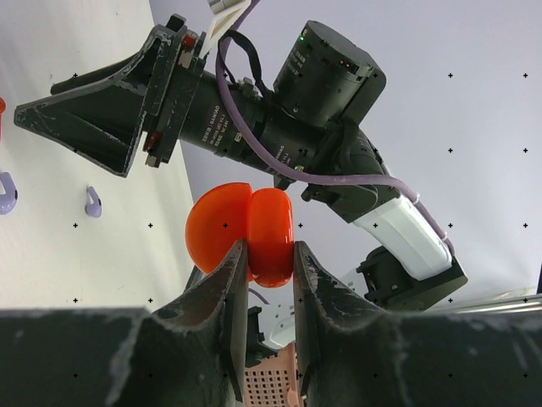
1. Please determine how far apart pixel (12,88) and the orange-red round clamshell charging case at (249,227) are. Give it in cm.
It comes to 24.9 centimetres.
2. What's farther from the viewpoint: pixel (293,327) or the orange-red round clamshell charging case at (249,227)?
That's the orange-red round clamshell charging case at (249,227).
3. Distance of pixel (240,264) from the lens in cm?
The camera is 11.5 centimetres from pixel (240,264).
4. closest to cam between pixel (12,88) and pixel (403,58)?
Pixel (12,88), it seems.
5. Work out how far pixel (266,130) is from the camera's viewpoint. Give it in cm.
Its depth is about 25.1 centimetres.
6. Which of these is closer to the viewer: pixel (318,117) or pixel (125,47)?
Pixel (318,117), I think.
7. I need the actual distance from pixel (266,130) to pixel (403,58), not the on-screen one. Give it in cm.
It's about 62.2 centimetres.
